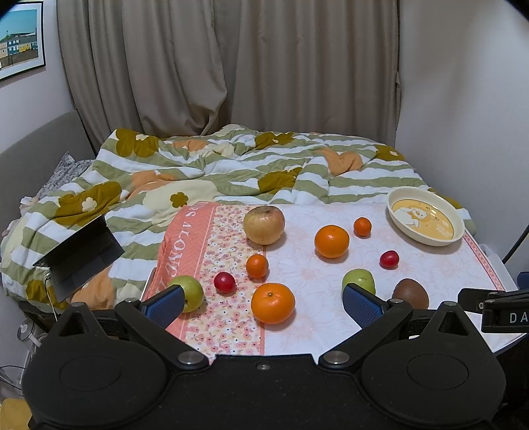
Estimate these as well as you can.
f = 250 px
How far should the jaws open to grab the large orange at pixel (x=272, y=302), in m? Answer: It's about 0.059 metres across.
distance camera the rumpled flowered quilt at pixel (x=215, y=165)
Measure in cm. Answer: It's about 106.7 centimetres away.
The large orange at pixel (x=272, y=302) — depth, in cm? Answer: Around 30.8 centimetres.
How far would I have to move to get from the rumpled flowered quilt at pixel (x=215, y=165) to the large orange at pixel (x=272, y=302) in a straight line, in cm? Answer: Approximately 88.1 centimetres.
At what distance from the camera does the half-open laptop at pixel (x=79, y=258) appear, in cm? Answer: The half-open laptop at pixel (x=79, y=258) sits about 68.1 centimetres away.
